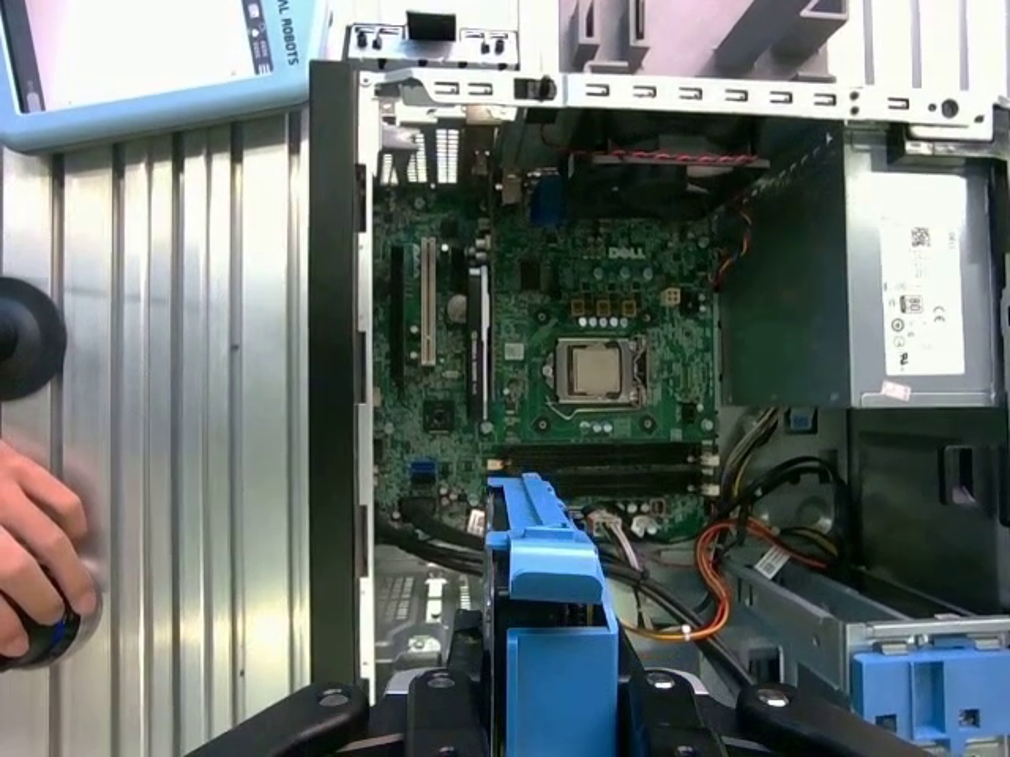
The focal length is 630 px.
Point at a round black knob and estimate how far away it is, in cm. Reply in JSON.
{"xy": [33, 331], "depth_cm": 41.5}
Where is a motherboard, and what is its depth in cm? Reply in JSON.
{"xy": [545, 346], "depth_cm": 43.6}
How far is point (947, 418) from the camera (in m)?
0.366
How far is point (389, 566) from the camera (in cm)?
42.3
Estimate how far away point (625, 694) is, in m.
0.114
